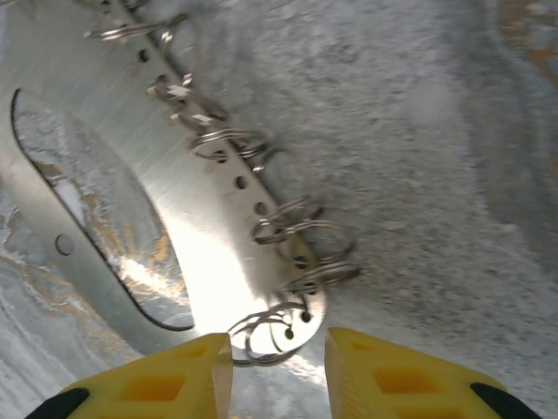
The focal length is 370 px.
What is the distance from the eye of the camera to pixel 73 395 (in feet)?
0.206

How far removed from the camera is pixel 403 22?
0.097 m

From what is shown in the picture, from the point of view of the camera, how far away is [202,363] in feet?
0.240

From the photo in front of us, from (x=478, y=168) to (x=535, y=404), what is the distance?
2.73 inches

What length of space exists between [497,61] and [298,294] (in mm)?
85

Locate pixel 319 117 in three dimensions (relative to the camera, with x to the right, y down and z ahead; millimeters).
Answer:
(12, -27, 106)

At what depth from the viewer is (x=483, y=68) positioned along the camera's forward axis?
9.5cm

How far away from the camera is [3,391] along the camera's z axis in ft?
0.504

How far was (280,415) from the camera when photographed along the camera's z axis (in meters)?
0.124

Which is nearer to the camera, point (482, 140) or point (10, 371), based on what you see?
point (482, 140)

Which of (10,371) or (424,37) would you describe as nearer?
(424,37)

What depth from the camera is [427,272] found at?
106 mm

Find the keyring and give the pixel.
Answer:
(287, 231)

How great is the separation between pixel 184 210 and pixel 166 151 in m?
0.020

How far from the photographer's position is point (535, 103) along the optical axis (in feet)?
0.306

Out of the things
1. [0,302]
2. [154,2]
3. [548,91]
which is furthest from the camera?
[0,302]

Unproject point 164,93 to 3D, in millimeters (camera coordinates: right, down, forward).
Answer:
(-37, -37, 116)

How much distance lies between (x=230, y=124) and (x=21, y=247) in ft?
0.324
